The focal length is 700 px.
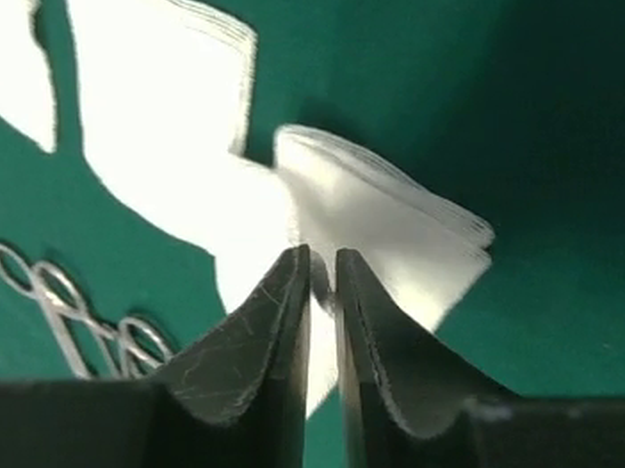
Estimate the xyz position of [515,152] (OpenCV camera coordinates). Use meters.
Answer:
(0.036, -0.015, 0.122)

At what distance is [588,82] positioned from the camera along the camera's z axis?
0.349 feet

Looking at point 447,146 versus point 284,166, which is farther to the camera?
point 284,166

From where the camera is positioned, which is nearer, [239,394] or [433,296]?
[239,394]

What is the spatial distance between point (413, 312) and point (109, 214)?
13.8 cm

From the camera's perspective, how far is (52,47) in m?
0.18

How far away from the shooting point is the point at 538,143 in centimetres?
11.8

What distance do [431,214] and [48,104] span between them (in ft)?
0.38

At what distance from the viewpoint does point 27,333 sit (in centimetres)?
34.1

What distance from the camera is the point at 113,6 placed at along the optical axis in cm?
15.4

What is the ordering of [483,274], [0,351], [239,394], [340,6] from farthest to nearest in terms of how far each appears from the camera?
[0,351], [483,274], [340,6], [239,394]

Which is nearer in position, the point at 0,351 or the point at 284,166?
the point at 284,166

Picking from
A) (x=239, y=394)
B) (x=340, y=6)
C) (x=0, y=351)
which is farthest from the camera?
(x=0, y=351)

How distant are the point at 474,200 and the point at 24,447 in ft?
0.36

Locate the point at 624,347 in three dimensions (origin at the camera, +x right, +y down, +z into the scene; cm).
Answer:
(6.1, 2.2, 13.8)

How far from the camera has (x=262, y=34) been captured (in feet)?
0.45

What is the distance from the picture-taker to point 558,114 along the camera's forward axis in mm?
113

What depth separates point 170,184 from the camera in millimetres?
186

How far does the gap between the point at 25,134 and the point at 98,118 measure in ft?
0.15

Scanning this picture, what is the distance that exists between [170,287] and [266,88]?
10.1 cm

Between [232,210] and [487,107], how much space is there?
0.263ft

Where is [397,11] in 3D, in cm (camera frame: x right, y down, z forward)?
(1.5, -3.8, 11.7)

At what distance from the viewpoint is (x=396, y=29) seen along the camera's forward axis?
119 millimetres
